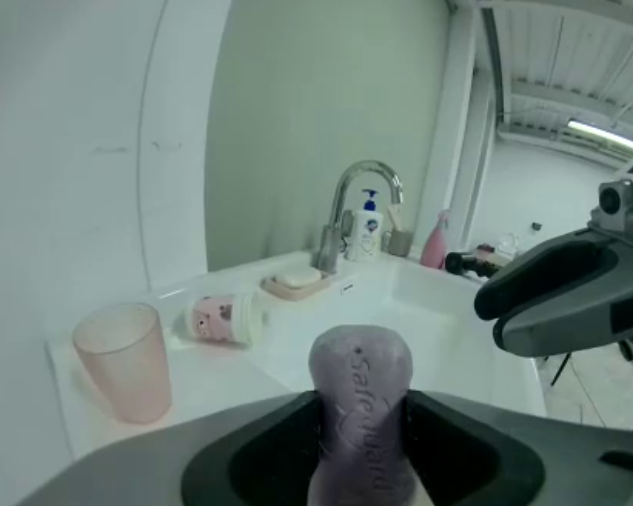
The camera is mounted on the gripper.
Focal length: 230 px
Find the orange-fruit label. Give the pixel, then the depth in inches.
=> I don't see an orange-fruit label.
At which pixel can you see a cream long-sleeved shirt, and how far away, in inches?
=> I can't see the cream long-sleeved shirt here.
Pixel 173,123 is less than 21 inches from camera, true?
=> yes
